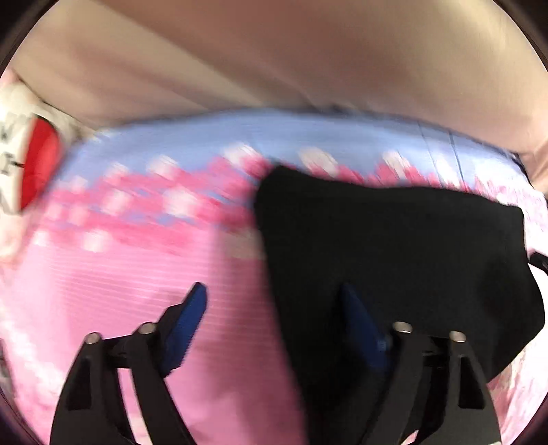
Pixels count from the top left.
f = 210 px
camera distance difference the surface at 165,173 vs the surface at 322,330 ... 112 mm
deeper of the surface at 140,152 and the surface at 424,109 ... the surface at 140,152
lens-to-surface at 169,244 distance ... 205 mm
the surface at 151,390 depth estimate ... 41 mm
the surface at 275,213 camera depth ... 201 mm
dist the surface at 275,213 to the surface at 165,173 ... 170 mm
